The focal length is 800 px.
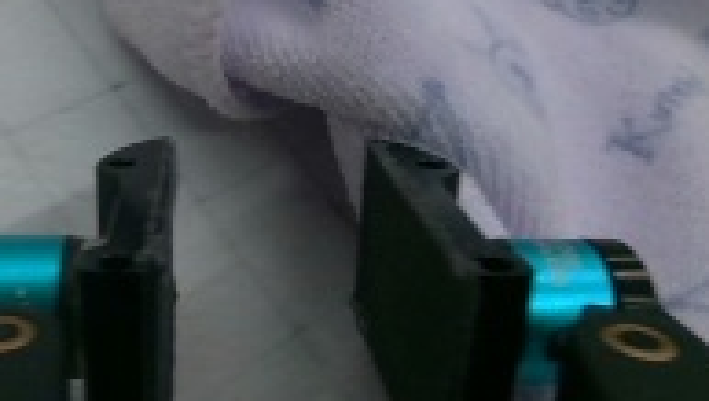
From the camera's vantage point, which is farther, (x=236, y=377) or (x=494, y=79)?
(x=494, y=79)

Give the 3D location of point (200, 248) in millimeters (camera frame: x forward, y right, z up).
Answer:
(115, -23, -7)

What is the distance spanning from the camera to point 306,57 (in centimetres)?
10.4

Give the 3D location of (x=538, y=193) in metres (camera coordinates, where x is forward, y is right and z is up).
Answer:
(0.115, 0.024, 0.001)

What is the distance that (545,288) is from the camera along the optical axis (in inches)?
3.28

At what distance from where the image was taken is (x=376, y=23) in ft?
0.345

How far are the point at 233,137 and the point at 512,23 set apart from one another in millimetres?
66

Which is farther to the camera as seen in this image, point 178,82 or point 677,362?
point 178,82

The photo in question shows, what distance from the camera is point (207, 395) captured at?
0.344 ft

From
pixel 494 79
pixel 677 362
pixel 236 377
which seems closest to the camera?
pixel 677 362

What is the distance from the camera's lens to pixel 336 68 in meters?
0.103

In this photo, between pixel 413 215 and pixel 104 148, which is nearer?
pixel 413 215

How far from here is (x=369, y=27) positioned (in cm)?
10.5

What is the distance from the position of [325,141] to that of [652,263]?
54 mm

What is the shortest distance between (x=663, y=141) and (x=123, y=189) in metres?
0.104

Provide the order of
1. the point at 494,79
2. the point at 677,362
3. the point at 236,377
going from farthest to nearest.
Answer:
the point at 494,79, the point at 236,377, the point at 677,362

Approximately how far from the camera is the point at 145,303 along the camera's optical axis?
0.225ft

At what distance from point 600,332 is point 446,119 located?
0.125 ft

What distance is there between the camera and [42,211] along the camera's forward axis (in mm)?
107

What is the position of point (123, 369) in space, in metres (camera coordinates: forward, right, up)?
(0.070, -0.021, -0.015)

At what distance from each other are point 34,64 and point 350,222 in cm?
5.5

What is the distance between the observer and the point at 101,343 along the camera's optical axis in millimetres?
69
